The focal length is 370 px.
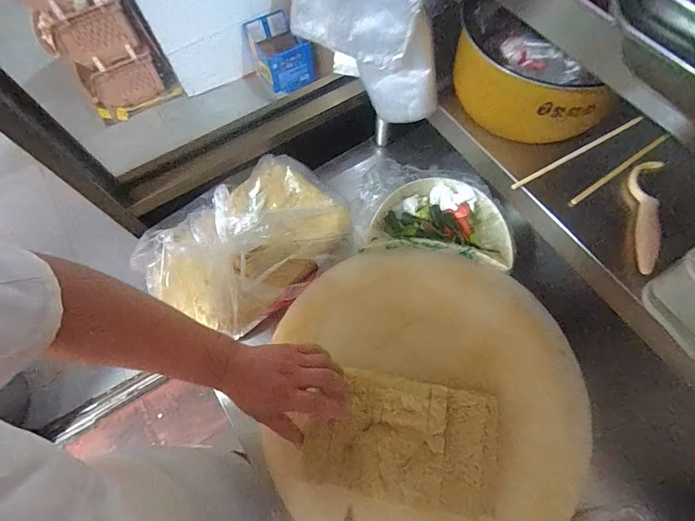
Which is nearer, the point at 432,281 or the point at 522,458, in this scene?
the point at 522,458

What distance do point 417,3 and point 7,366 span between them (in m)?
0.54

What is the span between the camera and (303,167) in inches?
27.62

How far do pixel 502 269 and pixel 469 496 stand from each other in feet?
1.07

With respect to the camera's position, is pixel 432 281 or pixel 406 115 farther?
pixel 432 281

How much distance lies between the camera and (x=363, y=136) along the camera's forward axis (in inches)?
30.92

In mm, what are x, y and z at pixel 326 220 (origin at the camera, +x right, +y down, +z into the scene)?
(-37, -71, 663)

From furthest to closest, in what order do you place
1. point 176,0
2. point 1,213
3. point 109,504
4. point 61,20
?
point 176,0, point 61,20, point 1,213, point 109,504

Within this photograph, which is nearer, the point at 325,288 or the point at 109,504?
the point at 109,504

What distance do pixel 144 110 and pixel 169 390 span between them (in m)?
1.46

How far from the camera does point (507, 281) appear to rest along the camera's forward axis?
1.945 ft

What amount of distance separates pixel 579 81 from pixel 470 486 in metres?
0.49

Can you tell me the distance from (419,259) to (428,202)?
14.1cm

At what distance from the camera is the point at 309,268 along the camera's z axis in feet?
2.08

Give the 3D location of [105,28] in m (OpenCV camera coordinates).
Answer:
(-1.053, -1.012, 1.620)

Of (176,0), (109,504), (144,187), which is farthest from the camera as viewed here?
(176,0)

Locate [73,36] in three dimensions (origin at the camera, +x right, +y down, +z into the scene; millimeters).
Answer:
(-1180, -966, 1599)

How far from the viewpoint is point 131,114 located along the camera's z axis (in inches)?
76.59

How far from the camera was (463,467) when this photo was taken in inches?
18.83

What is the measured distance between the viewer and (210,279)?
0.60m

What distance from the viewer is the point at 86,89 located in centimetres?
180.8

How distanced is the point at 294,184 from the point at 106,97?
177.5cm

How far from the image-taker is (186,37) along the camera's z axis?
1.98 metres
